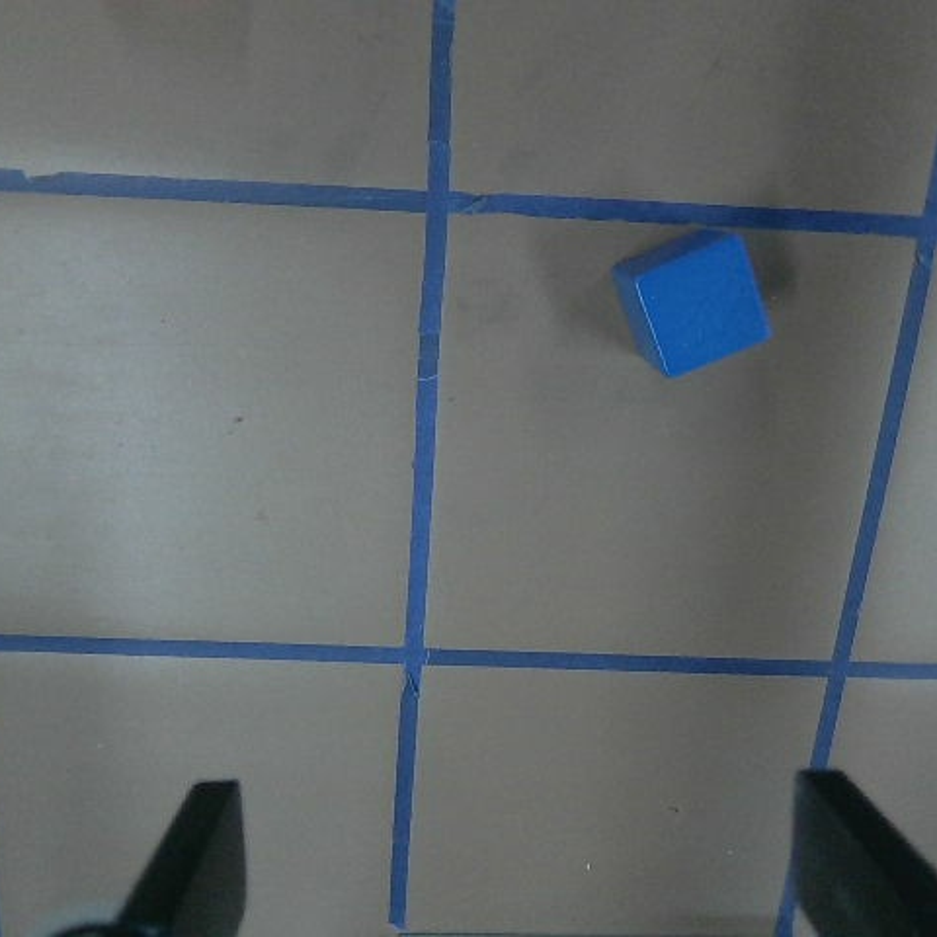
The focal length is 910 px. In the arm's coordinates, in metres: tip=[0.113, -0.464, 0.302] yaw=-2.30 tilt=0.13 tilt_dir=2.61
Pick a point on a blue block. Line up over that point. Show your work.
Blue block: at (690, 297)
Going straight down, the gripper lands at: (453, 439)
Error right in the picture ≈ 0.101 m
Error up in the picture ≈ 0.072 m
Picture right, in the arm's axes = (cos(yaw), sin(yaw)) = (cos(-2.30), sin(-2.30)) = (-0.666, -0.746)
Picture up, in the arm's axes = (-sin(yaw), cos(yaw)) = (0.746, -0.666)
Move = error right × picture right + error up × picture up = 0.101 × (-0.666, -0.746) + 0.072 × (0.746, -0.666) = (-0.014, -0.123) m
Target = tip + move = (0.113, -0.464) + (-0.014, -0.123) = (0.099, -0.587) m
Length of the move = √((-0.014)² + (-0.123)²) = 0.124 m
Lined up to begin with (within 0.02 m)? 0.124 ≥ 0.02, so no
